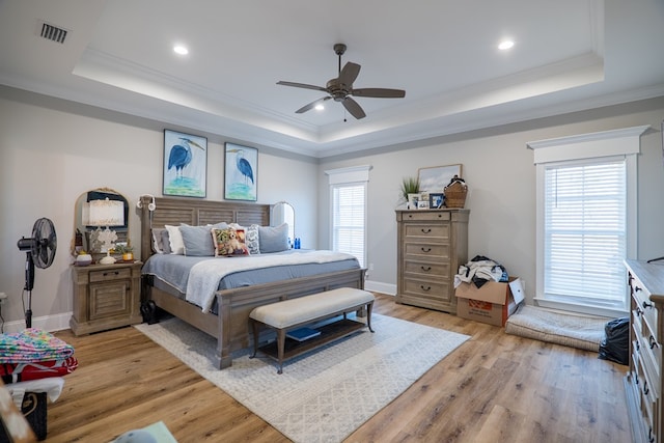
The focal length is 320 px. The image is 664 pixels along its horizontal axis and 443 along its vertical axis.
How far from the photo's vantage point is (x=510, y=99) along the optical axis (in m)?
3.74

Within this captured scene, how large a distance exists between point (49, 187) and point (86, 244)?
717mm

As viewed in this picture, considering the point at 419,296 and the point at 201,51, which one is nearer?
the point at 201,51

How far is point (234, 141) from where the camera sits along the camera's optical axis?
5145 millimetres

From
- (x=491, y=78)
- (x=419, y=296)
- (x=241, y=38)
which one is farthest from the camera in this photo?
(x=419, y=296)

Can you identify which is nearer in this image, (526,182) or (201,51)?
(201,51)

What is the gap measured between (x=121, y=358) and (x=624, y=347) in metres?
4.42

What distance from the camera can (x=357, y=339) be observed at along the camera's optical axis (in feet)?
10.8

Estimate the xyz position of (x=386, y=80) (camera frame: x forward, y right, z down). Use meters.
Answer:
(3.85, 0.67, -1.72)

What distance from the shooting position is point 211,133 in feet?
15.9

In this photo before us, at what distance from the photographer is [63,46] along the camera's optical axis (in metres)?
2.68

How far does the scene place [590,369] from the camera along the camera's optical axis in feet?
8.68

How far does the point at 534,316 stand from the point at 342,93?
330cm

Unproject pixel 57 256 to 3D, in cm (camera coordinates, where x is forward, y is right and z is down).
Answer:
(353, -307, 40)

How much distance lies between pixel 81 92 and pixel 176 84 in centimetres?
101

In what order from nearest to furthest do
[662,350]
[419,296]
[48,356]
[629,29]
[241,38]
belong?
[662,350] → [48,356] → [629,29] → [241,38] → [419,296]

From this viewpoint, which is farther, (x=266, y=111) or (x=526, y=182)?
(x=266, y=111)

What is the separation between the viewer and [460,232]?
14.2ft

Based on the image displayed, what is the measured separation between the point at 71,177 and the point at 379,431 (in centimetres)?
407

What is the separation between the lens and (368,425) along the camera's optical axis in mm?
1929

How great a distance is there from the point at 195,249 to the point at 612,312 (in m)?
4.83

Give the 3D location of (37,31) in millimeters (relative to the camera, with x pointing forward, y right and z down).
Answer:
(2475, -2308, -1490)

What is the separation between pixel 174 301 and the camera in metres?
3.33
